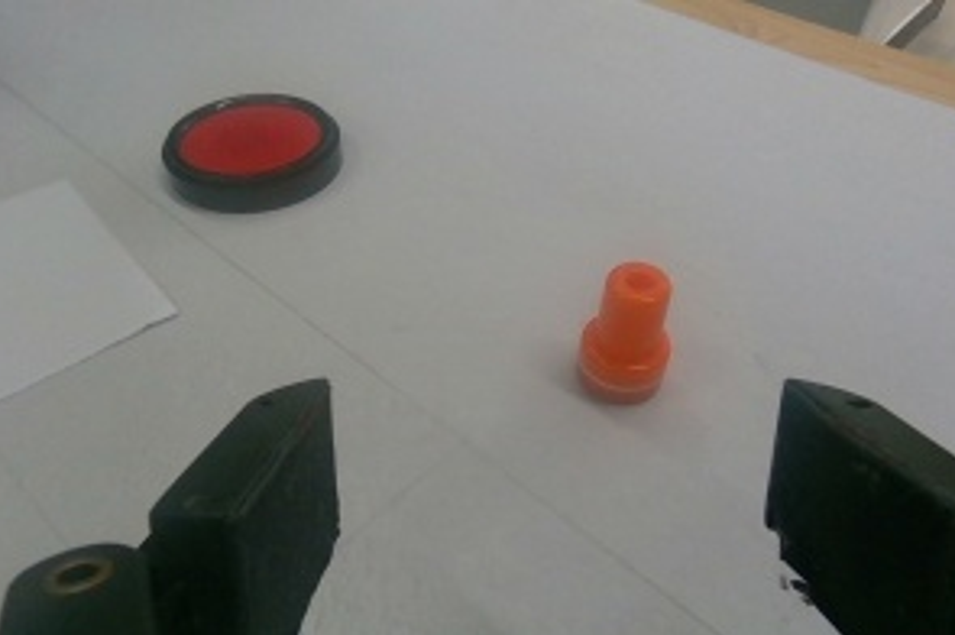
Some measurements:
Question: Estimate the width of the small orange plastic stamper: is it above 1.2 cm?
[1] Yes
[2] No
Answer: [1] Yes

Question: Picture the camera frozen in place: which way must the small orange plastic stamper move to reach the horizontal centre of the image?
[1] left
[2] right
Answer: [1] left

